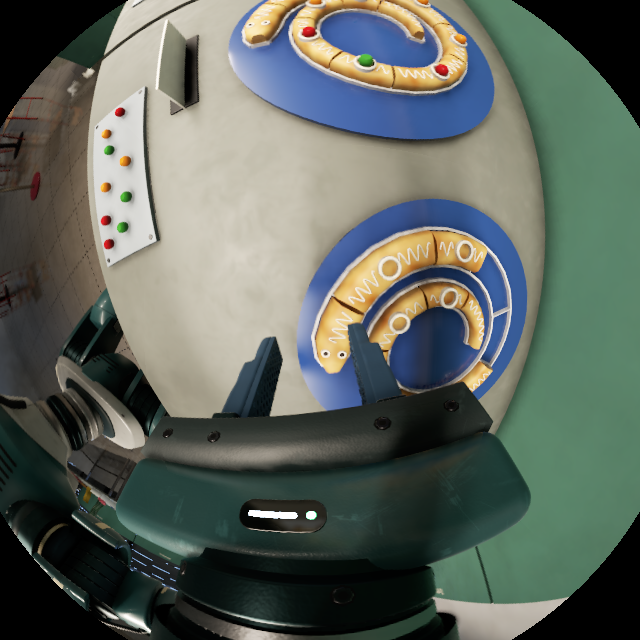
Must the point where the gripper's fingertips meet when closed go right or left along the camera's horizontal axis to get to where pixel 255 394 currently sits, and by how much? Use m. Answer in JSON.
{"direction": "left", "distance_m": 0.025}

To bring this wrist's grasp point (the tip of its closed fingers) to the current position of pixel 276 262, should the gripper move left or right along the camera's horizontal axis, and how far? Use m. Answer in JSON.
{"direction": "left", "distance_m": 0.040}

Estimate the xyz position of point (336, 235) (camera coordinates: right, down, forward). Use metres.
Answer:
(0.016, -0.084, 0.212)

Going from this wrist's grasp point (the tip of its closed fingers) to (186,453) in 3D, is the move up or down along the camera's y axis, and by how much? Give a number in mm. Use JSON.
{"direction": "down", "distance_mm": 25}

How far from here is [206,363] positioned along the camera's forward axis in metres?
0.273

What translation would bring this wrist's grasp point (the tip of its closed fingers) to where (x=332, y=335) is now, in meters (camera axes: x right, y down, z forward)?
(0.017, 0.000, 0.070)

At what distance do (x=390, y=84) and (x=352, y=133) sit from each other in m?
0.073

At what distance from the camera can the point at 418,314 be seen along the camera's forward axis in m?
0.215

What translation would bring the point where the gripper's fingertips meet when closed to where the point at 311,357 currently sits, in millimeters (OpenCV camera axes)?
(-5, 27, 104)

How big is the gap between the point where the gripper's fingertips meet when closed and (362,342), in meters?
0.042

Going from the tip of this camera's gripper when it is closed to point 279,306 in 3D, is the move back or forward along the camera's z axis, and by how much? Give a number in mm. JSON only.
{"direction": "forward", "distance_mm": 89}

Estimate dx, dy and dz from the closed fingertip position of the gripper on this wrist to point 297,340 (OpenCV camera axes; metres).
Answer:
(-0.021, 0.007, 0.095)

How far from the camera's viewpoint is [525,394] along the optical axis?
0.911 ft

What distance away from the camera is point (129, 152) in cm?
14.9

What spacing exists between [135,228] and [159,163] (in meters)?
0.083

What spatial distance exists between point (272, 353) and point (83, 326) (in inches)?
25.48

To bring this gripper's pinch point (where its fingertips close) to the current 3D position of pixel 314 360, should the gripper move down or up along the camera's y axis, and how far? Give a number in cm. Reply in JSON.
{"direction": "down", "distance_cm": 3.1}

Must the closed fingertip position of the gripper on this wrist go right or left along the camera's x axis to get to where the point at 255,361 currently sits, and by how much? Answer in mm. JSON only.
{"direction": "left", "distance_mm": 32}

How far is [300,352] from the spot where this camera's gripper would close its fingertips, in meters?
0.105

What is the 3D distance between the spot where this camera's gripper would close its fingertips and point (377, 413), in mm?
97
